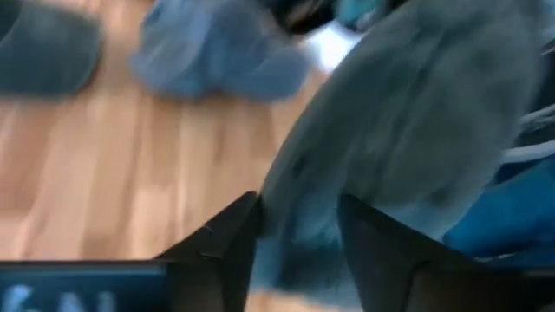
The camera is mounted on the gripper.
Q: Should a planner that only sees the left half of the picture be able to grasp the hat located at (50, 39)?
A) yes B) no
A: A
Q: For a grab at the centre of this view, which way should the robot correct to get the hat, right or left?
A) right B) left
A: B
